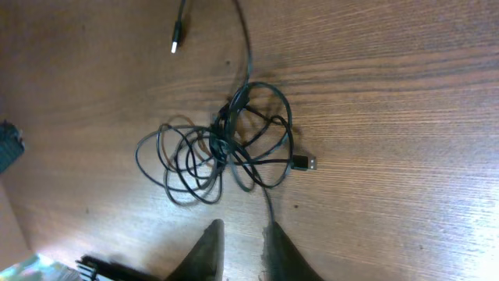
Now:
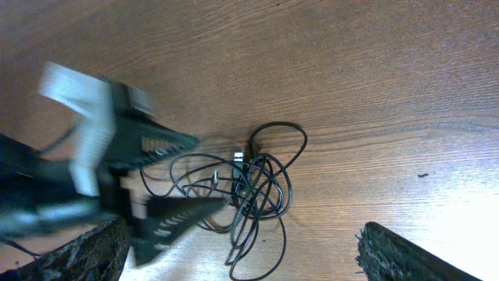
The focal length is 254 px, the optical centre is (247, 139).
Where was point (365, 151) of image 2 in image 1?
[471, 93]
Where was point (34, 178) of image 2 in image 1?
moved
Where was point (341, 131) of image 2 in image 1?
[436, 60]
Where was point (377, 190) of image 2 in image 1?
[479, 154]
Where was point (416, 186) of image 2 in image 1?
out of view
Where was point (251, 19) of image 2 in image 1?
out of view
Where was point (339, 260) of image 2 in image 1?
[396, 242]
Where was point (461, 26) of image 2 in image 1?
out of view
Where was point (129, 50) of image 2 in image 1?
out of view
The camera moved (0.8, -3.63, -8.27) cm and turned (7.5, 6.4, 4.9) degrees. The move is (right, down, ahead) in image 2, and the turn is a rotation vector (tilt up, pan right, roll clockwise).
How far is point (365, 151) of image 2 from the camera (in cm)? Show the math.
Match in image 1: (471, 93)
Lens distortion: small
Corrected for the turn = (471, 93) rotated by (-7.5, -6.4, -4.9) degrees = (419, 113)
Shift in x = 419 - 365 = 54 px
Pixels from centre = 419 - 247 = 172 px
Depth = (focal length × move right - pixels from centre × move ahead) / shift = (254 × 0.8 - 172 × (-8.27)) / 54 = (203.2 - (-1422.44)) / 54 = 1625.64 / 54 = 30.1 cm
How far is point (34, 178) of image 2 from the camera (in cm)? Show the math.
Match in image 1: it moved, so can't triangulate
Depth by eye ≈ 18.1 cm
